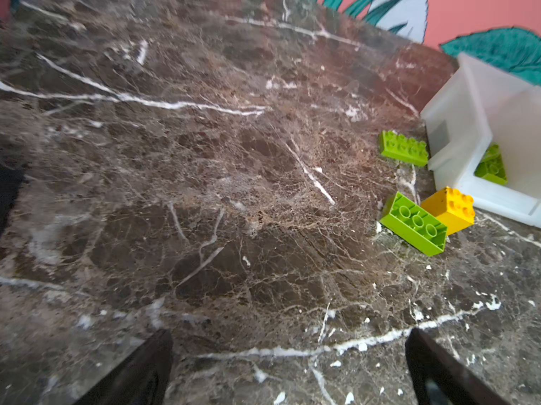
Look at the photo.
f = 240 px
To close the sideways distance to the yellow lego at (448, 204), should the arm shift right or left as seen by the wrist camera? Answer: right
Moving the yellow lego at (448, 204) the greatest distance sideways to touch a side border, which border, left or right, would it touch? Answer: left
